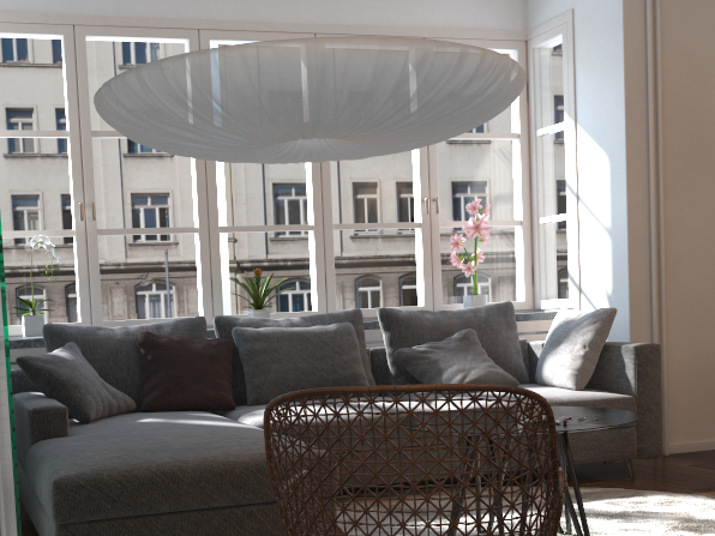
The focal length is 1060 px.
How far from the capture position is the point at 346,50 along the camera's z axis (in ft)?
10.0

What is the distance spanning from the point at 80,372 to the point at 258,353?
3.04 feet

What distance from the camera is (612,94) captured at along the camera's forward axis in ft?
19.8

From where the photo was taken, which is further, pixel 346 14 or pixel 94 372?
pixel 346 14

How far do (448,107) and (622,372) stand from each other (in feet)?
7.81

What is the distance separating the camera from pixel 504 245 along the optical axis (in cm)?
5521

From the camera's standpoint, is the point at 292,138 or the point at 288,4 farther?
the point at 288,4

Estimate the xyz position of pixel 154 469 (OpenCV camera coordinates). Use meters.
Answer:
(-0.65, 0.65, 3.34)

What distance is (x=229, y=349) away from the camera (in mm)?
5247

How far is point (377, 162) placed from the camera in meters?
56.3

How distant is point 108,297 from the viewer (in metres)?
58.9

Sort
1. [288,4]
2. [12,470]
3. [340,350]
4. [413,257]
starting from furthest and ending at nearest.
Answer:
[413,257] → [288,4] → [340,350] → [12,470]

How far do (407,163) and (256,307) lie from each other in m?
50.6

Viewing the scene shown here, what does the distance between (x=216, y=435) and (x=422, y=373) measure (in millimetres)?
1825

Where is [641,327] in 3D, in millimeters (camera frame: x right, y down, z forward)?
(1538, 335, 5919)

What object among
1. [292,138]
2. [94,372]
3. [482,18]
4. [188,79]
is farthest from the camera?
[482,18]

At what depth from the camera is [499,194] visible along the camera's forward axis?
5548 centimetres

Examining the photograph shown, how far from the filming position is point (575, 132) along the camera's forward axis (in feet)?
20.8

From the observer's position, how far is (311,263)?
37433 millimetres

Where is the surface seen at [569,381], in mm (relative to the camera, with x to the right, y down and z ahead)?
(1046, 569, 5330)

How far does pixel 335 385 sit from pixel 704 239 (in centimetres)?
230

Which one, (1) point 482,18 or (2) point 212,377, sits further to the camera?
(1) point 482,18

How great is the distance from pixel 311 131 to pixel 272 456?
1.27 meters
